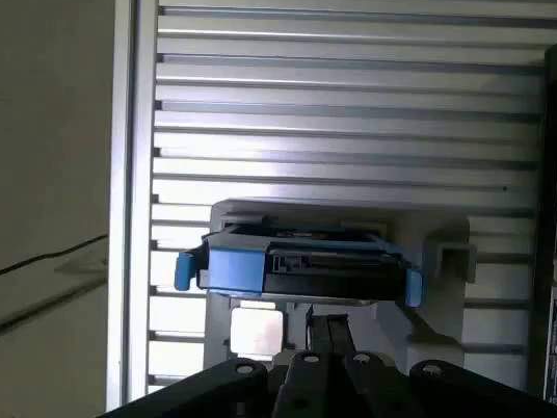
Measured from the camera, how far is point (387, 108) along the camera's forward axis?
0.346 meters

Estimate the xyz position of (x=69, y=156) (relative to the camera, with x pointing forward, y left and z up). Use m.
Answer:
(1.195, 0.599, 0.150)

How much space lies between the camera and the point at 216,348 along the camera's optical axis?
343mm

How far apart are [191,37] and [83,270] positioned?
102.6 centimetres

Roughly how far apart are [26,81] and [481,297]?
1319mm

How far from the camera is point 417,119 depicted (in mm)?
345

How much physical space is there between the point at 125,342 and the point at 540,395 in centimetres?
35.1

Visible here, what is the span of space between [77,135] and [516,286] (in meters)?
1.187

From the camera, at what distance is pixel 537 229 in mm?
343

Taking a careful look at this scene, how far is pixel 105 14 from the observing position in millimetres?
1187

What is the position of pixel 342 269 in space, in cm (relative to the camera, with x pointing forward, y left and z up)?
(19.7, -3.1, -2.9)

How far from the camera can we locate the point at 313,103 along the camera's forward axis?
1.143 ft

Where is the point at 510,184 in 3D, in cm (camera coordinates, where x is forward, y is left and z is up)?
(34.4, -20.0, 2.1)

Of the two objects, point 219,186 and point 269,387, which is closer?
point 269,387

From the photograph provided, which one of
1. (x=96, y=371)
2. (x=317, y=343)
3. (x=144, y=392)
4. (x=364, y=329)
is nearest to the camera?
(x=317, y=343)

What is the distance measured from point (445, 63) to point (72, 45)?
117.8 centimetres

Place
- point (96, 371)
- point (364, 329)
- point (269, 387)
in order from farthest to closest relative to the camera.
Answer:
point (96, 371) > point (364, 329) > point (269, 387)

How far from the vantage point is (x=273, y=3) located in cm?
34.9

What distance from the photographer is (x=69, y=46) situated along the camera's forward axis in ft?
3.925

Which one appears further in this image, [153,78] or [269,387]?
[153,78]

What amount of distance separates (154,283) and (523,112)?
0.349 meters

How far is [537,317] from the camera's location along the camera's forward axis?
335 millimetres
